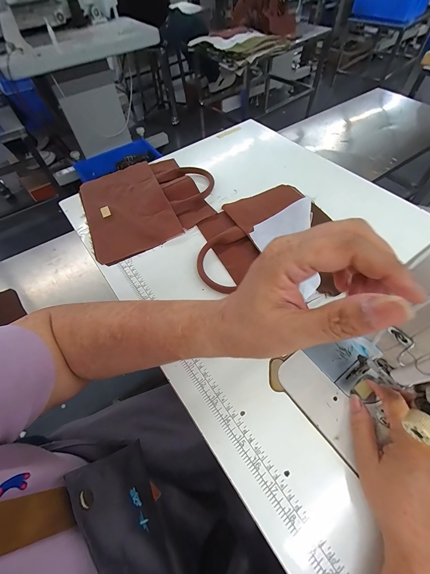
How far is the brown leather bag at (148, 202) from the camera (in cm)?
49.3
